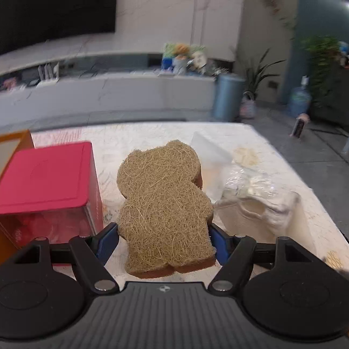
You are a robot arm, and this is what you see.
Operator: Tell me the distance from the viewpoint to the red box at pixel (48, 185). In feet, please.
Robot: 0.5
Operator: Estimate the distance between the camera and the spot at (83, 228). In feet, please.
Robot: 0.6
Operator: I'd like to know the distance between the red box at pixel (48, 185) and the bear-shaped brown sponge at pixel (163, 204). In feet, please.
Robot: 0.4
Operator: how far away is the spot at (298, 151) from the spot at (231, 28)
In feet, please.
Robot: 4.4
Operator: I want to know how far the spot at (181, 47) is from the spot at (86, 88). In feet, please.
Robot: 3.0
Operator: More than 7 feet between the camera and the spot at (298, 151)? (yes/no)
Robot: No.
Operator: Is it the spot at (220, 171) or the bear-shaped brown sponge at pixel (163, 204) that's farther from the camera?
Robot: spot at (220, 171)
